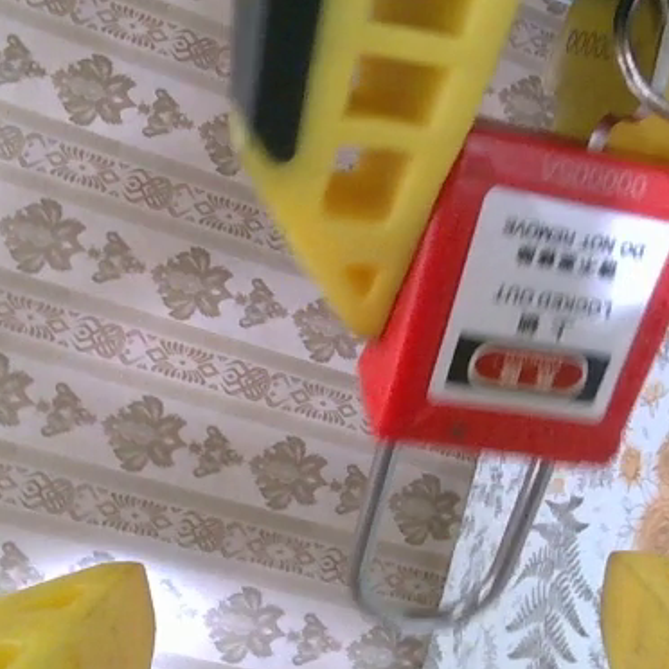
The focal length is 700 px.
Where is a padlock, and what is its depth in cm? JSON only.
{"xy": [558, 252], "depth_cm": 9.0}
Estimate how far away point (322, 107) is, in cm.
7.4
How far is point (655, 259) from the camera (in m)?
0.092
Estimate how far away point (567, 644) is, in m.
0.429
